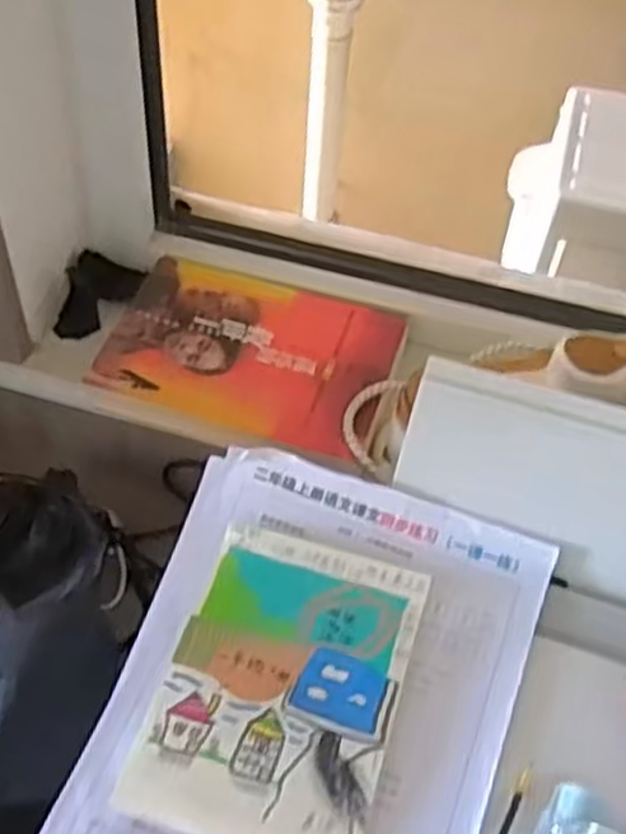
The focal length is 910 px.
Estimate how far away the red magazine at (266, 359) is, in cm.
68.7
